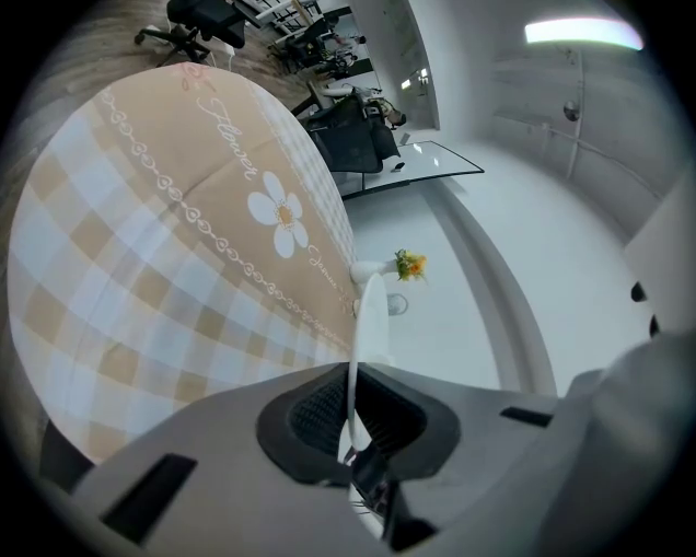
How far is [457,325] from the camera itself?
65.2 cm

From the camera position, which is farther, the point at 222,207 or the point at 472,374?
the point at 472,374

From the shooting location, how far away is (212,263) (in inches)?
6.44

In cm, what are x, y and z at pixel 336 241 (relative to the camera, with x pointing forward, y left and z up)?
(59.7, 4.2, 13.7)

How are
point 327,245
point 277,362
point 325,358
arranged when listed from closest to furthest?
point 277,362
point 325,358
point 327,245

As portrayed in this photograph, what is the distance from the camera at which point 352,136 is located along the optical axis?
997mm

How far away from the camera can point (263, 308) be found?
23.0 centimetres

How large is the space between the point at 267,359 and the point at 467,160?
1.69 metres

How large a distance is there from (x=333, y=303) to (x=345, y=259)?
0.24m

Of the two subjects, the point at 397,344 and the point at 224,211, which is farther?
the point at 397,344

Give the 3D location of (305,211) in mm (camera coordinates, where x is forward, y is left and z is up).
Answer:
(405, 110, 174)

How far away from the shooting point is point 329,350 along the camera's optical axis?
1.317 ft

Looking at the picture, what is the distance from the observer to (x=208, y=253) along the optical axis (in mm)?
159

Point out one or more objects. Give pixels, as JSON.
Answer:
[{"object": "plate", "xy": [369, 322]}]

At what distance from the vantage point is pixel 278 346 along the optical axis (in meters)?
0.24

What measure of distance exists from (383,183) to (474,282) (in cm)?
85.1

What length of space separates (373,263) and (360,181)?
2.784 feet

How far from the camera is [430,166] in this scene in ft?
3.39
